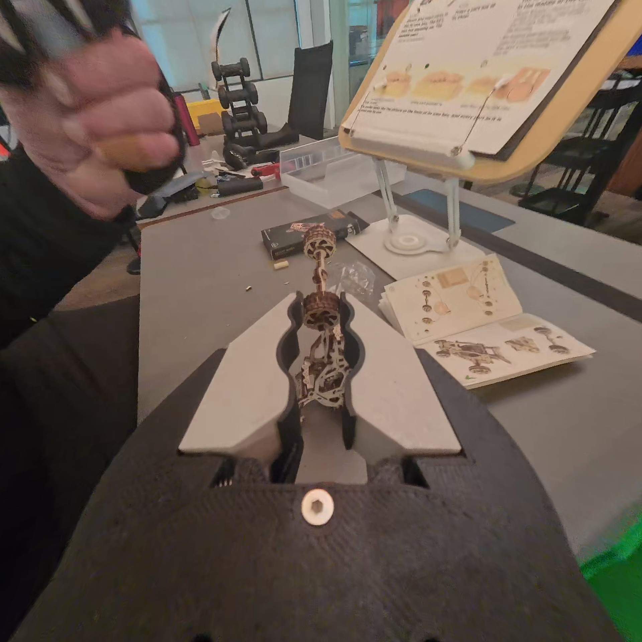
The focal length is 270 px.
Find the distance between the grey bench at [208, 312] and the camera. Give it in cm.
42.4 centimeters.
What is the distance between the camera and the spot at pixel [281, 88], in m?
4.364 meters.
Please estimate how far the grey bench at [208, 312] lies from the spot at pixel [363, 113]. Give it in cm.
40.8 centimeters.
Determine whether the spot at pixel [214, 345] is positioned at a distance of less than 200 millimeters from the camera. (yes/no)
No.
